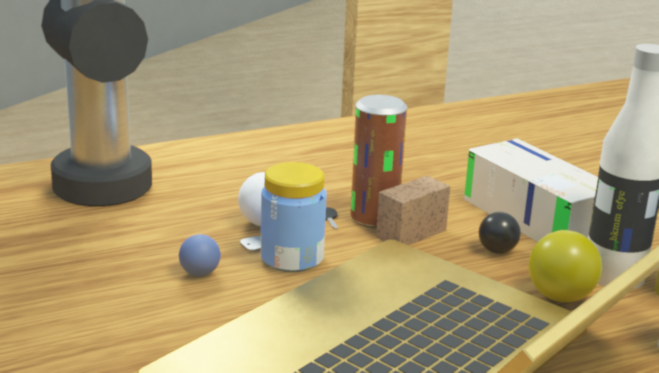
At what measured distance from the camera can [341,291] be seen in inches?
36.34

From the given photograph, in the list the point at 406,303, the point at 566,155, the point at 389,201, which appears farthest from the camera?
the point at 566,155

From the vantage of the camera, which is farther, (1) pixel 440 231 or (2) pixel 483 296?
(1) pixel 440 231

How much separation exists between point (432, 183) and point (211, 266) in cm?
25.7

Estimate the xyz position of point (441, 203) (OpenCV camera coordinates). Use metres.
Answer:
(0.116, 0.017, 1.052)

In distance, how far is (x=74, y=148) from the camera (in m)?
1.10

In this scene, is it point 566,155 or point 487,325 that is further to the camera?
point 566,155

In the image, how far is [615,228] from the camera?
3.115 feet

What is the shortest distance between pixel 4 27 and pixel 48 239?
2.79 meters

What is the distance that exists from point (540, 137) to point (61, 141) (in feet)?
7.83

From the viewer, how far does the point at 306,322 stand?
87.2cm

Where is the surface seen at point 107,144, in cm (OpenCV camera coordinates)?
(-24.0, -4.5, 109.1)

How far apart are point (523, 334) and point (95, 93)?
511 millimetres

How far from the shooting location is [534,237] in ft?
3.48

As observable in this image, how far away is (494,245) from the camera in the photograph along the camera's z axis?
3.317ft

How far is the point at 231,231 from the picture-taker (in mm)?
1054

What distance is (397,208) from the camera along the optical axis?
3.336 feet
